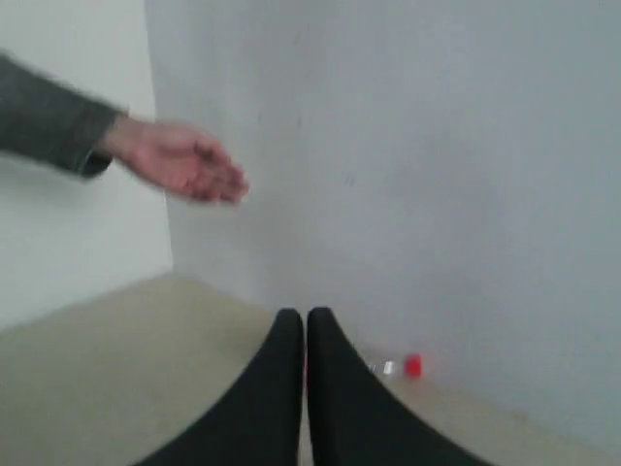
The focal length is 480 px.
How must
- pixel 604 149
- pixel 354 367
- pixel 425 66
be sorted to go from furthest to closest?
1. pixel 425 66
2. pixel 604 149
3. pixel 354 367

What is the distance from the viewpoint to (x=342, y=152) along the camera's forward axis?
646 mm

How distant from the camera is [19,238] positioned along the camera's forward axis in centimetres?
75.6

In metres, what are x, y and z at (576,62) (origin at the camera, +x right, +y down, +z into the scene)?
(0.250, -0.141, 0.451)

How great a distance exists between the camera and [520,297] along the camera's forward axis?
538 millimetres

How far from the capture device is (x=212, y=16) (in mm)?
740

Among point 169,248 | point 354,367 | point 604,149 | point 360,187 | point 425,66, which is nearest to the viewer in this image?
point 354,367

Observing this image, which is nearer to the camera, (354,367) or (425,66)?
(354,367)

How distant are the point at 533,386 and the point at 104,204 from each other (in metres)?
0.73

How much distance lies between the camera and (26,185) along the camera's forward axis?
2.462 ft

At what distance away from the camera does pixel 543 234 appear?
505mm

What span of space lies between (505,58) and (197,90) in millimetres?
499

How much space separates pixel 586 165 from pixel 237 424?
49.0 cm

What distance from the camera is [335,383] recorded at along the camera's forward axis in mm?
83

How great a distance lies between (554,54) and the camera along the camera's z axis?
1.514ft

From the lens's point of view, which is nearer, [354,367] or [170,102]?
[354,367]

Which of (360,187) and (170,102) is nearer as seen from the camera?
(360,187)

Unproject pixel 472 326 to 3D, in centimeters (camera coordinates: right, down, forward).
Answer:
(19.8, 13.7, 58.6)

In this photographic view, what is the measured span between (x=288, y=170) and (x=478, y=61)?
31.1cm

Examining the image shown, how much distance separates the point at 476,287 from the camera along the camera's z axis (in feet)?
1.87

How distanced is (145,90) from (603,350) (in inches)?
31.08

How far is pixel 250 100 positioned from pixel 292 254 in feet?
0.81

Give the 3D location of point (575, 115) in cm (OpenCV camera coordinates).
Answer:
(25.5, -9.5, 46.1)
